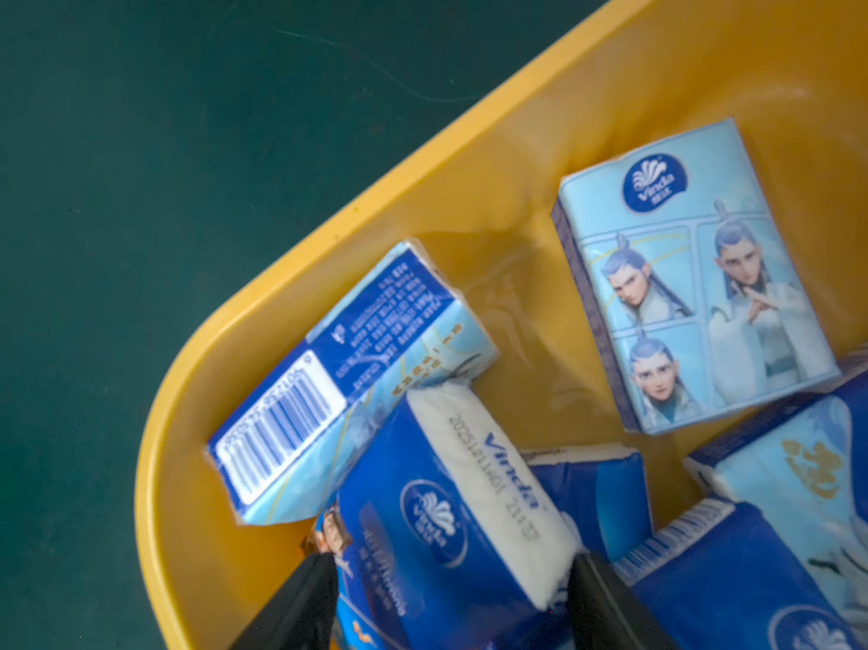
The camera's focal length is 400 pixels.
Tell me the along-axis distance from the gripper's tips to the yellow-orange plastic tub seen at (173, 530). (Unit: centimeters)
0.7 centimeters
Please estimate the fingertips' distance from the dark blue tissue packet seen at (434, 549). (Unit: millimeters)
11 millimeters
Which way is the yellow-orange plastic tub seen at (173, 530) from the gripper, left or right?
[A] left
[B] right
[A] left
